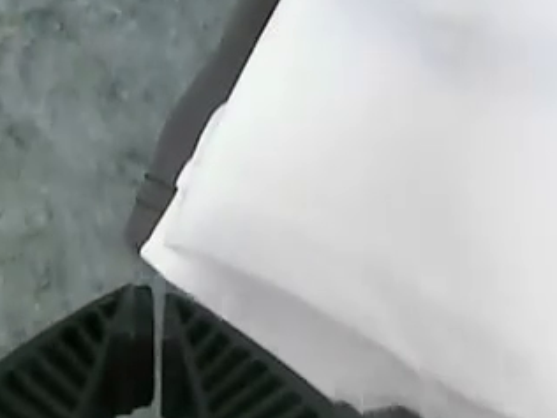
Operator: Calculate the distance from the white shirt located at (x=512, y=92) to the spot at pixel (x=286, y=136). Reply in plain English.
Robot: The vector from the white shirt located at (x=512, y=92) to the spot at pixel (x=286, y=136) has a length of 55 mm.
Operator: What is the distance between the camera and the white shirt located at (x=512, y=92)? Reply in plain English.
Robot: The depth of the white shirt located at (x=512, y=92) is 194 mm.
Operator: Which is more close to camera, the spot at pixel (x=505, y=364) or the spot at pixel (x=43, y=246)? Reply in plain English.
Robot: Weighing the spot at pixel (x=505, y=364) against the spot at pixel (x=43, y=246) for camera distance, the nearer is the spot at pixel (x=505, y=364).
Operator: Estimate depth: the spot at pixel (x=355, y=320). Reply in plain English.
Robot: From the lens, the spot at pixel (x=355, y=320) is about 184 mm away.
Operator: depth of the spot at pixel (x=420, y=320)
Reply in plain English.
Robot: The spot at pixel (x=420, y=320) has a depth from the camera of 182 mm.
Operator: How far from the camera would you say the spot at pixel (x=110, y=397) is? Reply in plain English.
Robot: The spot at pixel (x=110, y=397) has a depth from the camera of 115 mm.
